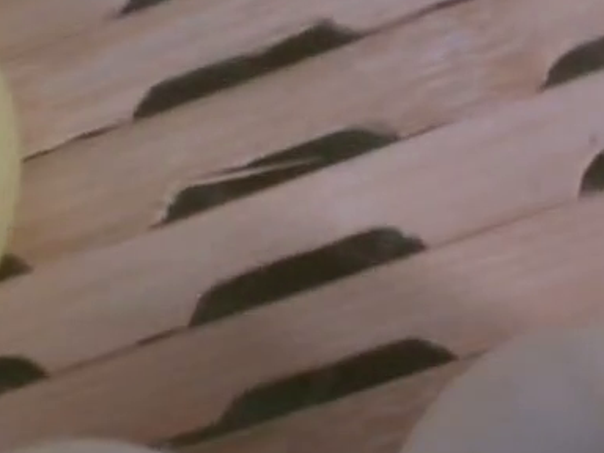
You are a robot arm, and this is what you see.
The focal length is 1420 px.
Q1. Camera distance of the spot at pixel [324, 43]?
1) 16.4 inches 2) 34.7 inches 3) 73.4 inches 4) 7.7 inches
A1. 4

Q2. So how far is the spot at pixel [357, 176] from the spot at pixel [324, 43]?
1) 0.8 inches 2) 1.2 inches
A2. 1

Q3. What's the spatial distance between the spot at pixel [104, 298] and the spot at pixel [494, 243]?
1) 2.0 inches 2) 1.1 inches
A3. 1

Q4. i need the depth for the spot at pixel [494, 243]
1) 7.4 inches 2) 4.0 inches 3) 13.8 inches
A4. 1

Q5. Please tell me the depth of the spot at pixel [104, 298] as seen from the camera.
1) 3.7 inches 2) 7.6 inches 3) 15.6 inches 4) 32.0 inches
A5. 2

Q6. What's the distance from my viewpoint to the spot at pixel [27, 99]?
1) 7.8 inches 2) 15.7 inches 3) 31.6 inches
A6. 1

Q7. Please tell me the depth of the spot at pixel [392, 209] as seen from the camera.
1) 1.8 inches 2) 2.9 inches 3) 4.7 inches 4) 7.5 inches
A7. 4

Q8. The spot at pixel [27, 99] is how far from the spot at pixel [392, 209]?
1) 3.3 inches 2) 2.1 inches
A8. 2

